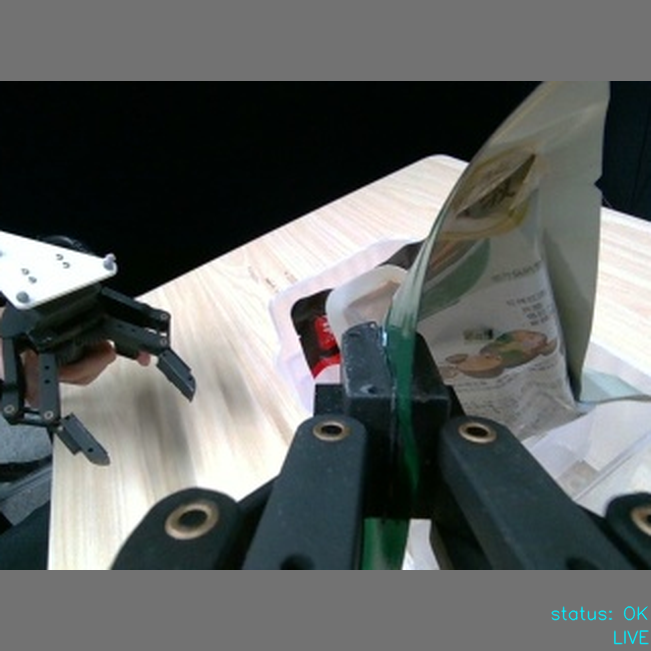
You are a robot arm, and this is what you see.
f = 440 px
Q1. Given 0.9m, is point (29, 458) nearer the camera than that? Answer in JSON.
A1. {"estimate": false}

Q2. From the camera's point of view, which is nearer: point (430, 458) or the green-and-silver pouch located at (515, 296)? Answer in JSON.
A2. {"estimate": "point (430, 458)"}

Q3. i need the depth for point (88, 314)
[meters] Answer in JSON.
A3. {"estimate_m": 0.328}

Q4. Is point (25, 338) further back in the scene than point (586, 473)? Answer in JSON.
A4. {"estimate": true}

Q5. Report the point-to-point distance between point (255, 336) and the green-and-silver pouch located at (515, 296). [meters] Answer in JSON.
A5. {"estimate_m": 0.361}

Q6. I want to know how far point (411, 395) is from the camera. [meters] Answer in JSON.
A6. {"estimate_m": 0.075}

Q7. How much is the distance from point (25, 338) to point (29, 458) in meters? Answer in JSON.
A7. {"estimate_m": 1.278}

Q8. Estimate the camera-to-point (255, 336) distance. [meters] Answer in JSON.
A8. {"estimate_m": 0.463}

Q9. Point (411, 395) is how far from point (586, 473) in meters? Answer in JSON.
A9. {"estimate_m": 0.254}

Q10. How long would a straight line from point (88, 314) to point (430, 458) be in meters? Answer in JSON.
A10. {"estimate_m": 0.319}

